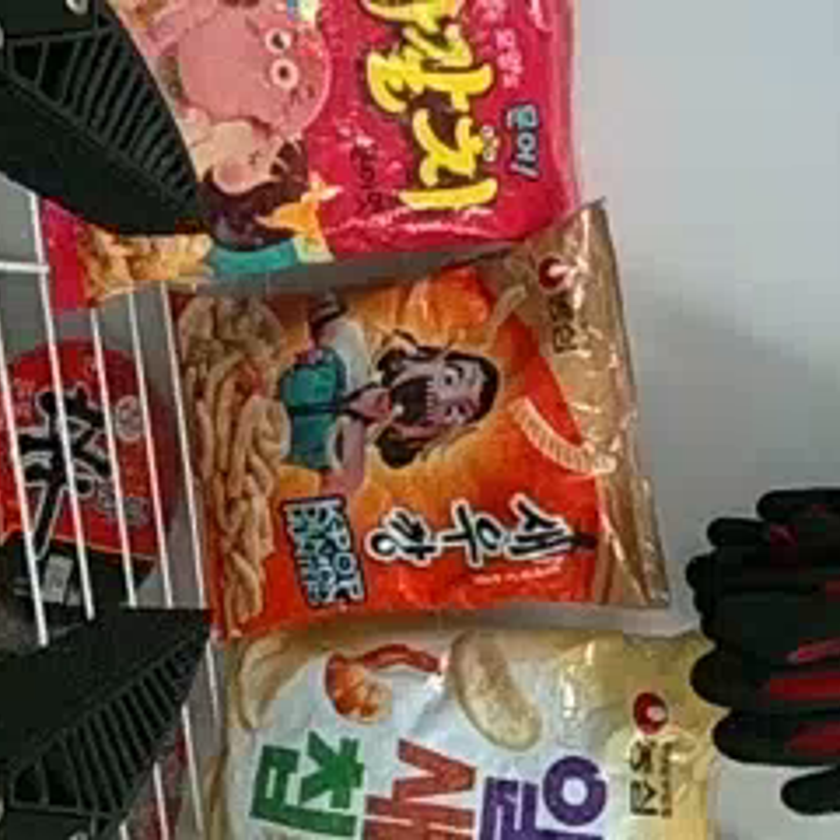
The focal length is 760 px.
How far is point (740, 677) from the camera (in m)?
0.274
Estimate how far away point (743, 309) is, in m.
0.359
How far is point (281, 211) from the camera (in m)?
0.294
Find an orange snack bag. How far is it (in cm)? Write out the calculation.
Location: (411, 411)
Edge pixels: (197, 475), (633, 404)
Span in pixels = √((633 - 197)² + (475 - 404)²) = 442 px
Real span ≈ 20.5 cm
Depth = focal length · real span / span in pixels = 760 · 20.5 / 442 = 35.2 cm
